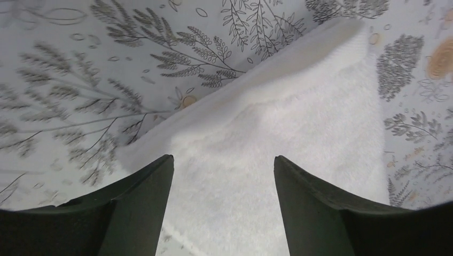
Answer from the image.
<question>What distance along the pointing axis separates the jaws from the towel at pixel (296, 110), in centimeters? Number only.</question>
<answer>4.2</answer>
